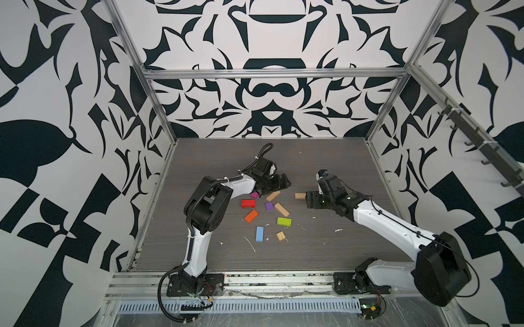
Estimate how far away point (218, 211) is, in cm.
53.8
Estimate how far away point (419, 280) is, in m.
0.45
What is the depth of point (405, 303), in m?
0.72
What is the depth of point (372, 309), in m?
0.71
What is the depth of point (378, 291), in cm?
73.3
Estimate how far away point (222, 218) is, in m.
0.58
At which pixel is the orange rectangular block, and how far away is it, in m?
(253, 214), 0.922 m
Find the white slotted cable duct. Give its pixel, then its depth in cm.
(326, 305), 71.9 cm
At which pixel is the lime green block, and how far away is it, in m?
(282, 221), 0.900 m
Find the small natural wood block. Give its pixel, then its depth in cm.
(281, 235), 86.0 cm
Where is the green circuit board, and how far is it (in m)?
(371, 308), 0.712 m
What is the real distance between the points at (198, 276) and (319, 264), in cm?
45.3
